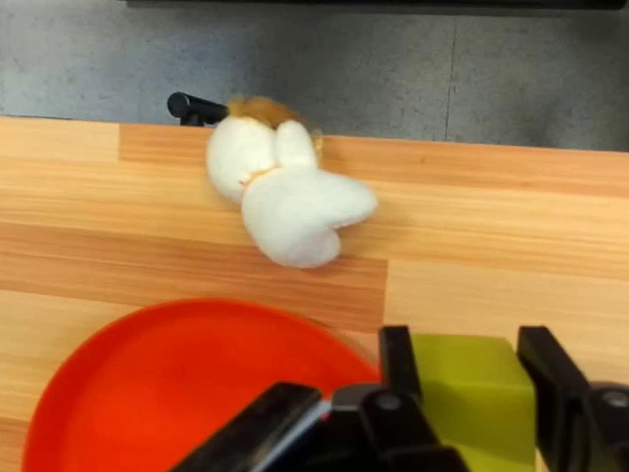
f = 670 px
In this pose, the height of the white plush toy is 0.044 m.
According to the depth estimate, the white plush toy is 0.238 m from the camera.
